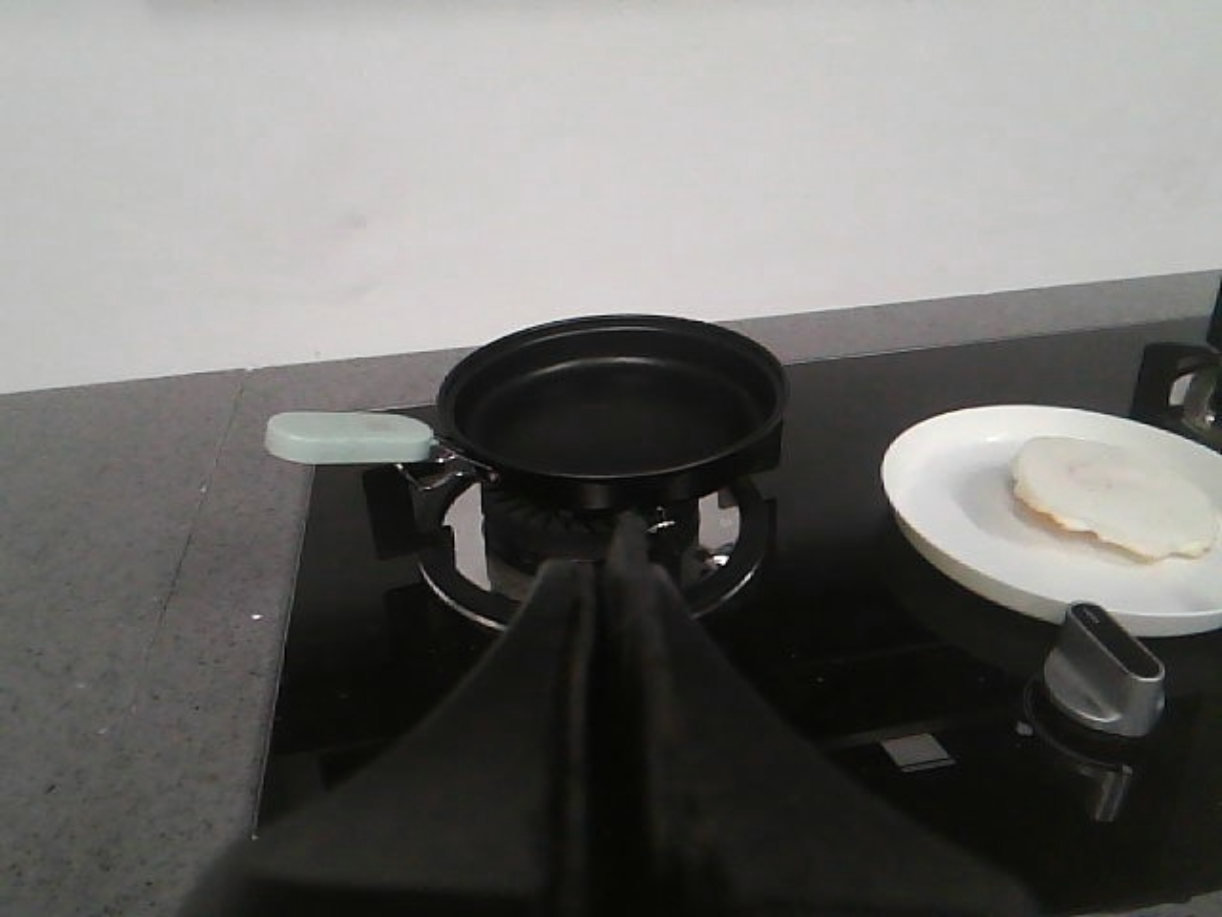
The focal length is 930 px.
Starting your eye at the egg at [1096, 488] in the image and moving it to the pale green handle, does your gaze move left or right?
Left

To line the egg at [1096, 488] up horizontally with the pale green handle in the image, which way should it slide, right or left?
Left

